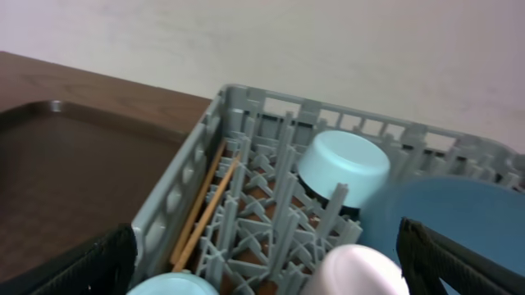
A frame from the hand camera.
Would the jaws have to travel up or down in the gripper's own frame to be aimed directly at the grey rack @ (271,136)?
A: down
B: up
A
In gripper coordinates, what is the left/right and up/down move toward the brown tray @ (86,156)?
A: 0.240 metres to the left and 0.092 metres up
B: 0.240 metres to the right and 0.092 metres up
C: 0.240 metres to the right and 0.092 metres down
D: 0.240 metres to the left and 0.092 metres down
D
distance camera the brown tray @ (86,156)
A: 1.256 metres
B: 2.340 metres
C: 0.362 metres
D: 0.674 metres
C
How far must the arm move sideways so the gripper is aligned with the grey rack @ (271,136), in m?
0.017 metres to the right
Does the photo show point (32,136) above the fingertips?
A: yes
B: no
A
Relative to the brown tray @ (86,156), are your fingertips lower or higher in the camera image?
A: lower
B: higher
A
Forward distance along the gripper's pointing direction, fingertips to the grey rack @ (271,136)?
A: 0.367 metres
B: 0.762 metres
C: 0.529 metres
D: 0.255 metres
A
